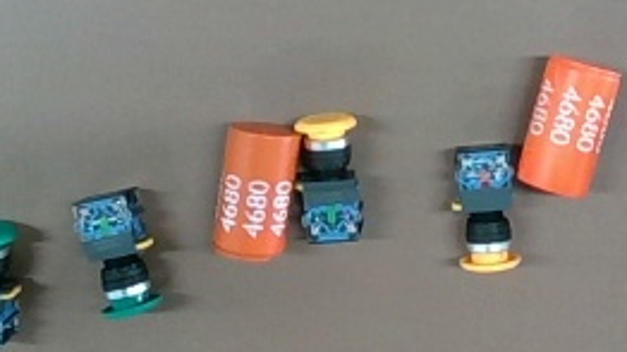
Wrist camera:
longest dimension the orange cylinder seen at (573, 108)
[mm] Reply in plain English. It comes to about 79 millimeters.
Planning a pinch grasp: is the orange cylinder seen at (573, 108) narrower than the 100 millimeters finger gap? Yes.
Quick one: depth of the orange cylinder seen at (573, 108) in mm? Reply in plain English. 555 millimeters.
